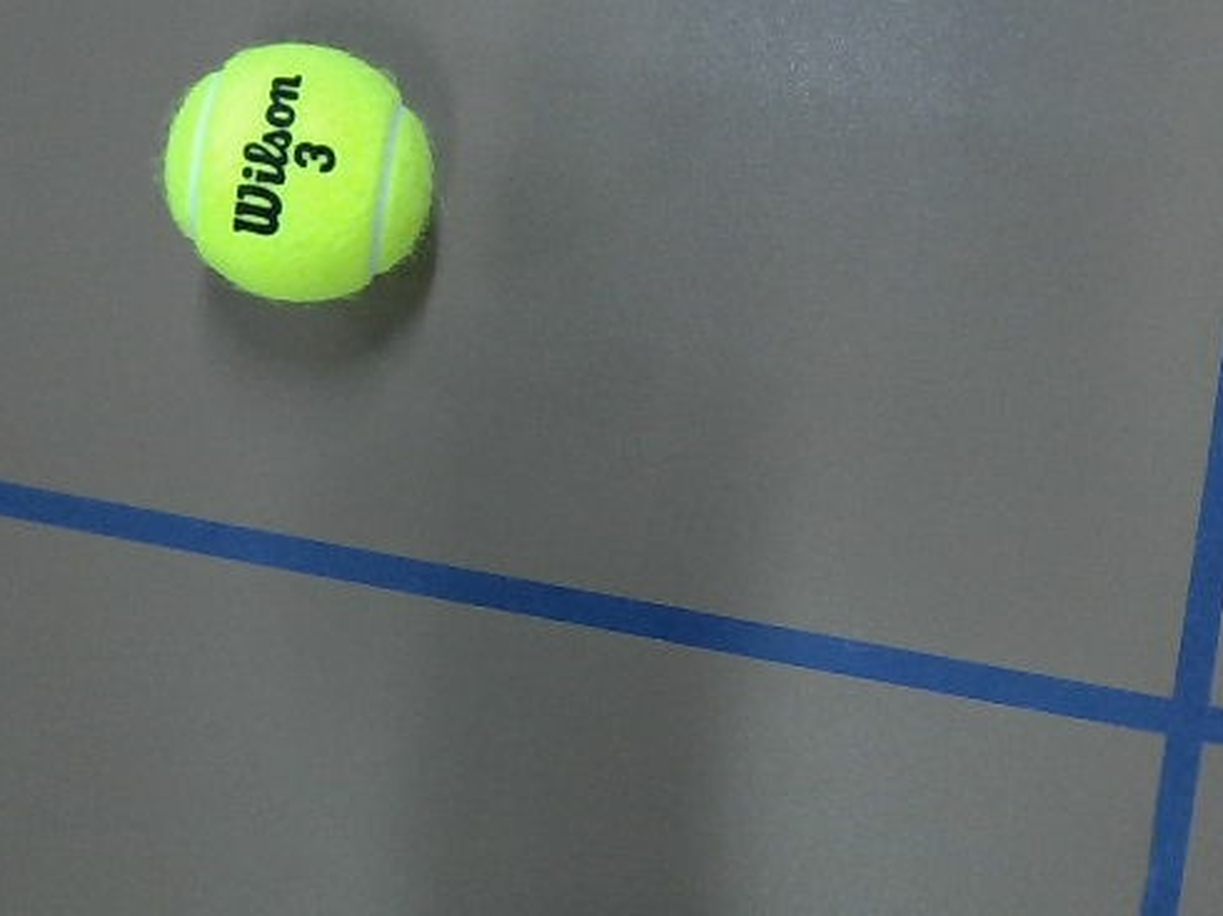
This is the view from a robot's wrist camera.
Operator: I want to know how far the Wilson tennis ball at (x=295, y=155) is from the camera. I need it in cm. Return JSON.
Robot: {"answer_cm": 28.4}
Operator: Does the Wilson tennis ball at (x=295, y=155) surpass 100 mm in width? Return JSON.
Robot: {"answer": false}
